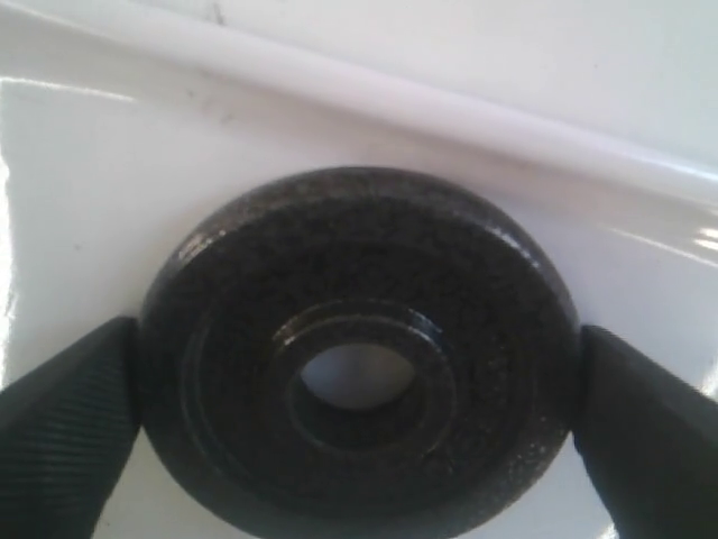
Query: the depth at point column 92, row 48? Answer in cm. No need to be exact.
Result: 10 centimeters
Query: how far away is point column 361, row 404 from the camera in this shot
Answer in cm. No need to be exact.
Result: 12 centimeters
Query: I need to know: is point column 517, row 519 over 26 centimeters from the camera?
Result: no
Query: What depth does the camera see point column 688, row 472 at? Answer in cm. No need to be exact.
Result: 8 centimeters
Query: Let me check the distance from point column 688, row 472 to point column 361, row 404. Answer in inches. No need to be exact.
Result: 2 inches
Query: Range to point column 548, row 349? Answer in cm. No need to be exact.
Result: 10 centimeters
